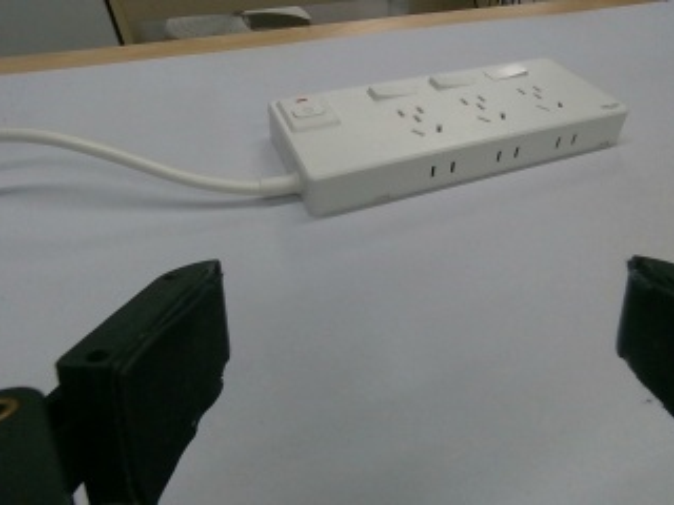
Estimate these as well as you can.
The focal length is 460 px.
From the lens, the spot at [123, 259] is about 229mm away.
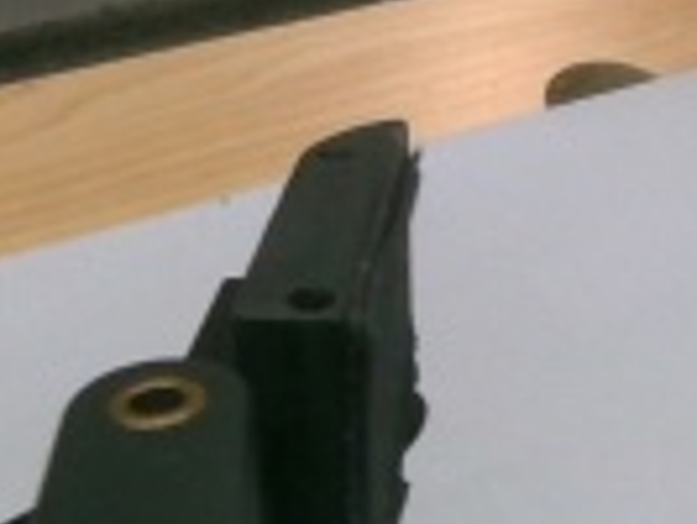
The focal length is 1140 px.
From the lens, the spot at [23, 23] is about 1435mm away.
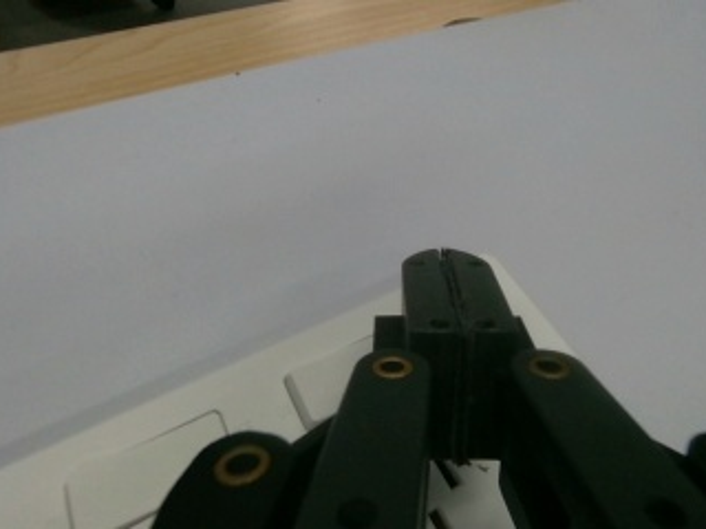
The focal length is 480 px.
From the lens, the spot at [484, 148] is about 190mm away.
